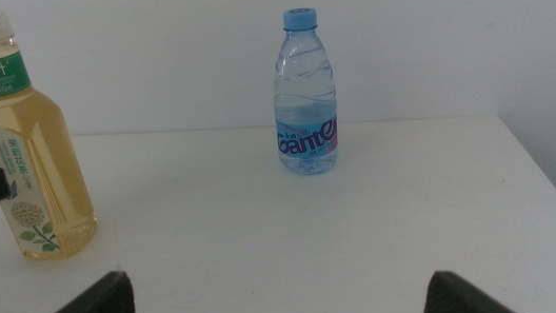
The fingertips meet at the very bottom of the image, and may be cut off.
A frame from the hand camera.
How far ahead of your fingertips is the bottle seen at (x=18, y=134), counting only the way the gripper faces, in inches? -> 9.8 inches
Is the bottle seen at (x=18, y=134) to the gripper's left or to its right? -> left
